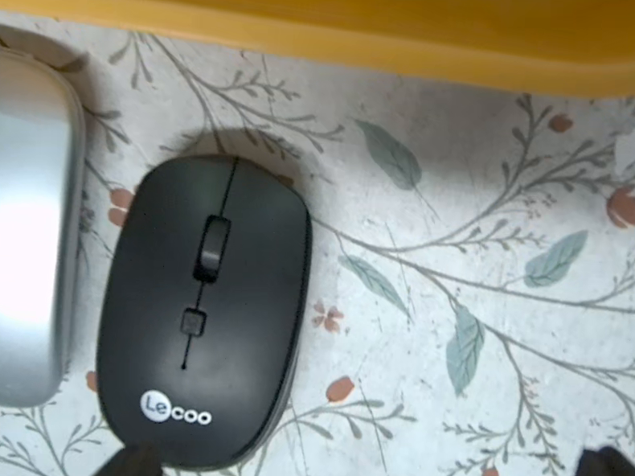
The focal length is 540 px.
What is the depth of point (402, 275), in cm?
17.9
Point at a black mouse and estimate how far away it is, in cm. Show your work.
Position in the image: (211, 258)
Edge pixels: (176, 466), (228, 157)
Apparent span = √((228 - 176)² + (466 - 157)²) = 313 px
Physical span ≈ 8.9 cm
Depth = focal length × physical span / apparent span = 540 × 8.9 / 313 = 15.4 cm
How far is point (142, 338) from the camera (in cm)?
15.6
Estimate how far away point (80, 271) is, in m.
0.185
